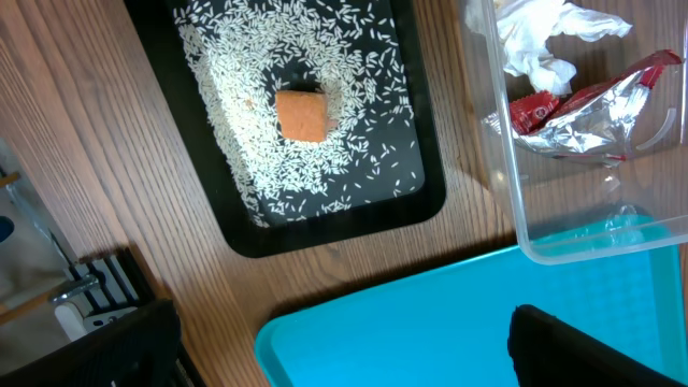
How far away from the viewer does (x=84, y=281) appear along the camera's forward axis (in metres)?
0.34

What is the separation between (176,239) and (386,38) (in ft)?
0.88

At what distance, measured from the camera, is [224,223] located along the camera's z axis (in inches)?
11.72

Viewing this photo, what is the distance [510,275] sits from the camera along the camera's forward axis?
0.34m

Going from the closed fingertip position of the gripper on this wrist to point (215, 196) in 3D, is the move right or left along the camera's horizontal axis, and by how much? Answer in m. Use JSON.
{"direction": "left", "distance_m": 0.108}

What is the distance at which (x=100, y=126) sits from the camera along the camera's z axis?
1.005ft

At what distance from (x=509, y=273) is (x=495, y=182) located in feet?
0.32

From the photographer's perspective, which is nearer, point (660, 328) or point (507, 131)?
point (507, 131)

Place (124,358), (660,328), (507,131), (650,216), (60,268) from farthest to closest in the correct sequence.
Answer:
(60,268) → (660,328) → (650,216) → (507,131) → (124,358)

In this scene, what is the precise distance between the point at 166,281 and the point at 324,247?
0.562ft

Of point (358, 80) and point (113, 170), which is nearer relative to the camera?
point (358, 80)

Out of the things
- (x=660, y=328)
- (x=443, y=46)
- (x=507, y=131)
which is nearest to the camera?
(x=507, y=131)

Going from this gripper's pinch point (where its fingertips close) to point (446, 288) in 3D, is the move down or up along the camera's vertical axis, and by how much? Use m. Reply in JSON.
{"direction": "down", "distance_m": 0.059}

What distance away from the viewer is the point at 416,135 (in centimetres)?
29.4

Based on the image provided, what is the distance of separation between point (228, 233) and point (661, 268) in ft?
1.30

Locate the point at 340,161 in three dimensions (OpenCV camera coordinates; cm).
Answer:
(-0.4, -2.9, 30.4)

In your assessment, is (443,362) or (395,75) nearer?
(395,75)

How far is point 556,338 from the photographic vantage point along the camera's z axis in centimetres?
7.5

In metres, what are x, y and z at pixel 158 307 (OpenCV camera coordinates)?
(-0.046, 0.028, 0.086)

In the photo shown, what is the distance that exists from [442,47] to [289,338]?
0.32 m

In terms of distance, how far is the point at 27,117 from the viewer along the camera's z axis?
307 mm

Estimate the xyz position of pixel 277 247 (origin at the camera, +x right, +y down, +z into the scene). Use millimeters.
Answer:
(-59, 46, 306)

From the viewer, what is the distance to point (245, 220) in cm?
32.5

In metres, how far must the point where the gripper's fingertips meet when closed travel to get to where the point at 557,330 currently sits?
0.05

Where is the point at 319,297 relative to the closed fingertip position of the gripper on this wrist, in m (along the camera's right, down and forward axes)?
(-0.025, 0.072, 0.264)

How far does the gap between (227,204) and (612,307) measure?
15.17 inches

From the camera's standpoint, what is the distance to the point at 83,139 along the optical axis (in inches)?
12.26
